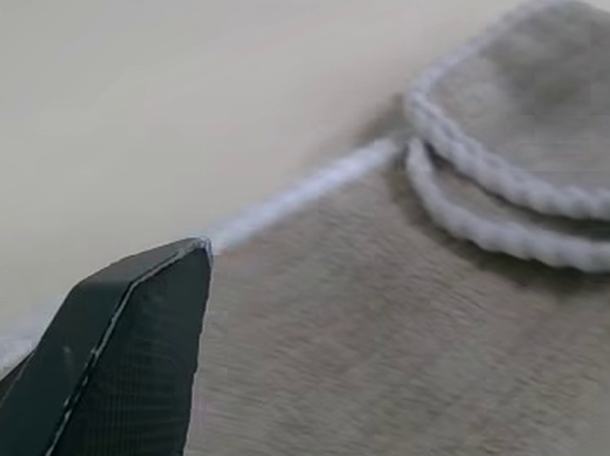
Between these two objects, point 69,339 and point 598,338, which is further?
point 598,338

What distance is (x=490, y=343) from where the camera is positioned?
0.169m

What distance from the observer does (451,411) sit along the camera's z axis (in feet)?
0.508

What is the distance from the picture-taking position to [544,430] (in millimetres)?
150

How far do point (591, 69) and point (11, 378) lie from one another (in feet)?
0.761

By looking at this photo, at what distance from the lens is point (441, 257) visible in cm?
19.1

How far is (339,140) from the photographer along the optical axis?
9.25 inches

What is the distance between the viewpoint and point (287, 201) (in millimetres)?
210

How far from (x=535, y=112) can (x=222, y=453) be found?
155 millimetres

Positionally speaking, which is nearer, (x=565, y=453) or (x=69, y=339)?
(x=69, y=339)

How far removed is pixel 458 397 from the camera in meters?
0.157

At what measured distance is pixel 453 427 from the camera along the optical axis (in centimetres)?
15.2

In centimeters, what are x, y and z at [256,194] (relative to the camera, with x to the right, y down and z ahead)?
(-1.5, -1.0, 21.3)

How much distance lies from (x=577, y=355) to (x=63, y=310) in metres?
0.131

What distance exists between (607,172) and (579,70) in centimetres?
5.2

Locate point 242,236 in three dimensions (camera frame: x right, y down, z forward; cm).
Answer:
(-1.8, 0.2, 19.9)

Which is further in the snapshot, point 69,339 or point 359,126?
point 359,126

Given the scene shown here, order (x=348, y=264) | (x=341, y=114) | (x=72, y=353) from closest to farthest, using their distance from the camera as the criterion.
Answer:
(x=72, y=353), (x=348, y=264), (x=341, y=114)

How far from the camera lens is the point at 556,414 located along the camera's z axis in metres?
0.153

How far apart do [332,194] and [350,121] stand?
43mm

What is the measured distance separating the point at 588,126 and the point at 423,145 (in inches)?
2.30

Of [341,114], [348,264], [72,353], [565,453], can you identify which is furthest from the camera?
[341,114]

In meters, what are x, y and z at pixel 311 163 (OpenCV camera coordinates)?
(0.003, -0.021, 0.225)
